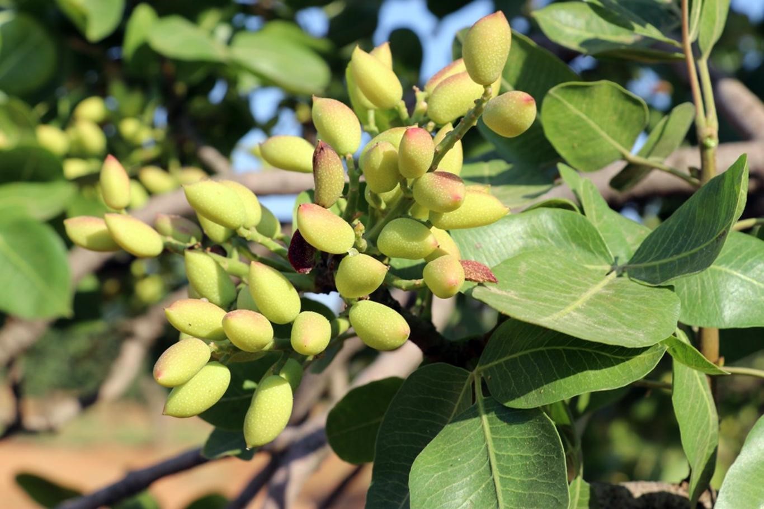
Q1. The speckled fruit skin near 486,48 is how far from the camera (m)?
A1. 0.340m

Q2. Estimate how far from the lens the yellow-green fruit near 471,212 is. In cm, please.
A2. 35.1cm

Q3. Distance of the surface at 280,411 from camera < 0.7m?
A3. yes

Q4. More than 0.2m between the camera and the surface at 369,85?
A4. yes

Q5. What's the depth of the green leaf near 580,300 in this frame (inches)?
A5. 14.1in

